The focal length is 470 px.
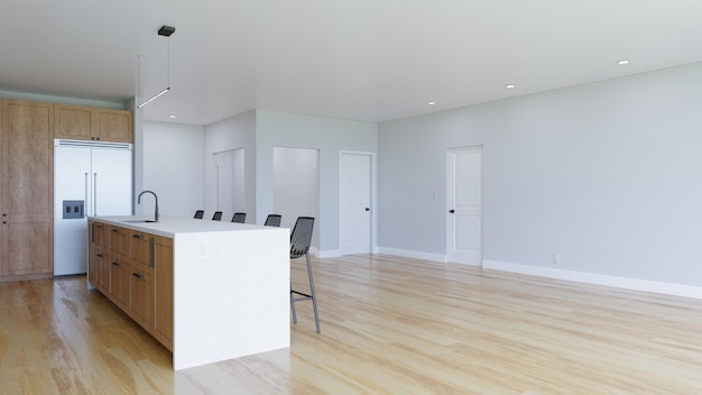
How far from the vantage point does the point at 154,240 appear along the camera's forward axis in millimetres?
3301

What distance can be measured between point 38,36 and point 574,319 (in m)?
5.52

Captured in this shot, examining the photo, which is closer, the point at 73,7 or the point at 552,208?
the point at 73,7

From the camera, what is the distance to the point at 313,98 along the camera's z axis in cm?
709

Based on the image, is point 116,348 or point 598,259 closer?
point 116,348

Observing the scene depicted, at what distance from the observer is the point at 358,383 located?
2.79m

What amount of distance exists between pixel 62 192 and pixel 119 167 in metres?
0.79

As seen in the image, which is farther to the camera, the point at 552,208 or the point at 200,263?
the point at 552,208

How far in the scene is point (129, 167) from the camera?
22.7ft

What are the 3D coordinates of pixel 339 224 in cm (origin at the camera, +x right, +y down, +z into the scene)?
(-22, 52, 891)

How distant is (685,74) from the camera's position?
526 cm

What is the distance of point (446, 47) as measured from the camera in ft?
15.3

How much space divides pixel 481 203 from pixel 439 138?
1.38 metres

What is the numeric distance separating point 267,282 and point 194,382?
2.66ft

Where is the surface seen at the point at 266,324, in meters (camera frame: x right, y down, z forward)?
(-0.60, 0.90, 3.36)

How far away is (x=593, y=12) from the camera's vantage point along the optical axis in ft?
12.4

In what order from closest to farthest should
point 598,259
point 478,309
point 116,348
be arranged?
point 116,348 → point 478,309 → point 598,259

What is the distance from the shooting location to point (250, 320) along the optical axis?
10.8ft

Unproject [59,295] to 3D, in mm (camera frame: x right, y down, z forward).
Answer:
(-3213, 1083, 5230)

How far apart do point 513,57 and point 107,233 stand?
4.52 metres

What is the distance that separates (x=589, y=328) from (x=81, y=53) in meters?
5.50

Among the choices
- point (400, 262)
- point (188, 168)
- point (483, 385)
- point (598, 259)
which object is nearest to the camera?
point (483, 385)

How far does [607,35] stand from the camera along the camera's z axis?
4.29m
